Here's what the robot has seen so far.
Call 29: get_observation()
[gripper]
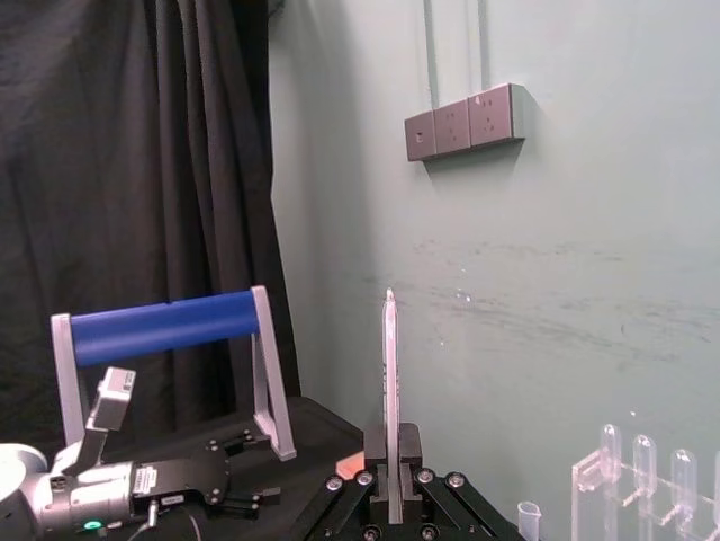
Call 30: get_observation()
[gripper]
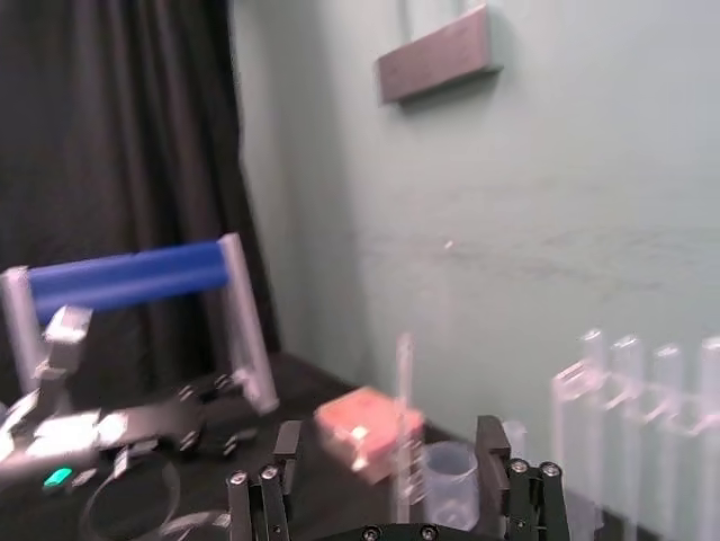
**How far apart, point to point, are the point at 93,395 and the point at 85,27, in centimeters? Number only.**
92.7

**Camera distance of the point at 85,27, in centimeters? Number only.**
107.3

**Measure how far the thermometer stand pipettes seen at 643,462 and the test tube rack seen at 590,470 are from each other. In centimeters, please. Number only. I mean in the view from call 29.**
4.1

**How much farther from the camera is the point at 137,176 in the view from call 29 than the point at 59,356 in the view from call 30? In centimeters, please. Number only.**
82.0

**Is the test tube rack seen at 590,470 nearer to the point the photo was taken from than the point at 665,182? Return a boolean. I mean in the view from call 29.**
true

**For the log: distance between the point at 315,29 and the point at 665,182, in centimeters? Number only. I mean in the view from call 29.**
98.4

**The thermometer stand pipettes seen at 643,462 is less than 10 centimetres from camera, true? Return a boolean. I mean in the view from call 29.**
false

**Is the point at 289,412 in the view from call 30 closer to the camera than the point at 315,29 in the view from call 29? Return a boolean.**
true

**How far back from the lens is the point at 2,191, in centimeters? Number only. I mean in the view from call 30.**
109.5

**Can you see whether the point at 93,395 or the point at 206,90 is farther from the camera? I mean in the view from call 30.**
point at 93,395

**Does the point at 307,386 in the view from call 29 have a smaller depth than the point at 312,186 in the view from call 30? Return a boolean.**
false

